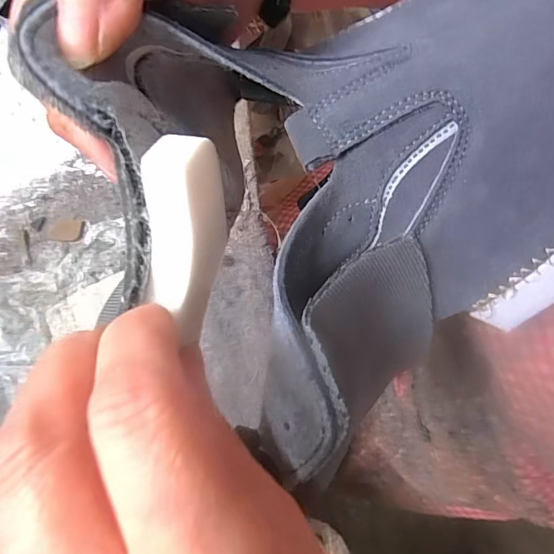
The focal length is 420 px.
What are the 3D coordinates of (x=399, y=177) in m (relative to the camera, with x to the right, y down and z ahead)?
(0.045, -0.036, 0.145)

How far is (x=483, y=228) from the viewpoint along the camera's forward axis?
0.147 metres

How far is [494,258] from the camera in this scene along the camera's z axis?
15.2cm

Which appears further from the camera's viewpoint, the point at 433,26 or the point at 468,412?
the point at 468,412

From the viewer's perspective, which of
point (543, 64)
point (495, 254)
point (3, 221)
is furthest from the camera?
point (3, 221)

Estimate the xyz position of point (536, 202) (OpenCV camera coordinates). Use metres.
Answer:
(0.090, -0.026, 0.134)

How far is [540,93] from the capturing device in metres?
0.123

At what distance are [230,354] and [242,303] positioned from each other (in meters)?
0.040

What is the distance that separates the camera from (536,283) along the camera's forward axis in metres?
0.148

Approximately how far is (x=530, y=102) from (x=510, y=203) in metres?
0.034

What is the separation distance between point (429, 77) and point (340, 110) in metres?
0.032

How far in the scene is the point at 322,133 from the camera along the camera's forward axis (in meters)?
0.144

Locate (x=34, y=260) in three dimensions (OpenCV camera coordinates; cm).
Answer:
(-18.8, -1.6, 36.0)

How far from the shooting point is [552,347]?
183 millimetres

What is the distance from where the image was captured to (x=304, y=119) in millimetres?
146

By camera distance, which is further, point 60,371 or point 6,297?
point 6,297

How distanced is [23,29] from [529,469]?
0.362 m

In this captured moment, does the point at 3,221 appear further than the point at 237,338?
Yes

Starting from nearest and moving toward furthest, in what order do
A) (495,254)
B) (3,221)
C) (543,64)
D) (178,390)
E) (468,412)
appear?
(178,390), (543,64), (495,254), (468,412), (3,221)

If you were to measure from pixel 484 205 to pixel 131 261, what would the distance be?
0.393 ft

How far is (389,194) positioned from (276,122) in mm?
625

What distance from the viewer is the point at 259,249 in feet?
1.147

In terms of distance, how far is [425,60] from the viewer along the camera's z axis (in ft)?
0.445
